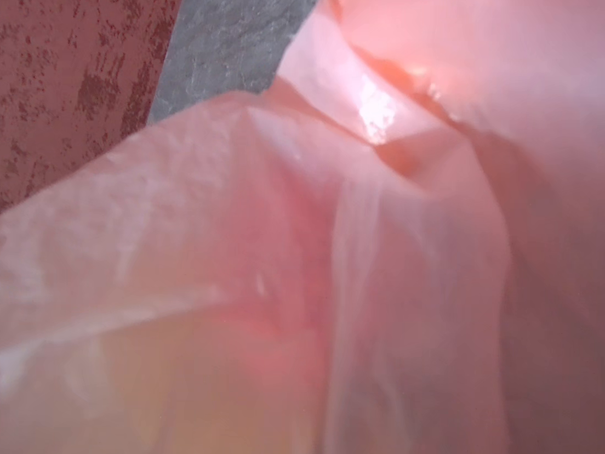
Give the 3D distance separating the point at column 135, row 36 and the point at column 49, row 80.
3.4 in
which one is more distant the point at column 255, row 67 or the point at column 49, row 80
the point at column 49, row 80
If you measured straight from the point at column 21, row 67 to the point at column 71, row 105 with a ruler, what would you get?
1.8 in
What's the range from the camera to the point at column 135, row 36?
16.0 in
